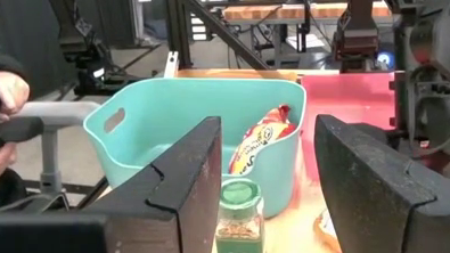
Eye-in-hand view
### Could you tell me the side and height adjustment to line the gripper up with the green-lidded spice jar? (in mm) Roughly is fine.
12 to the left, then 190 down

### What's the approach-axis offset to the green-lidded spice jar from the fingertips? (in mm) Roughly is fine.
158

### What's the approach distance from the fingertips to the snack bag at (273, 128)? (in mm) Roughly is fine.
311

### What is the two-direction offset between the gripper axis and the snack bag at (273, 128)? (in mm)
30 to the right, then 170 down

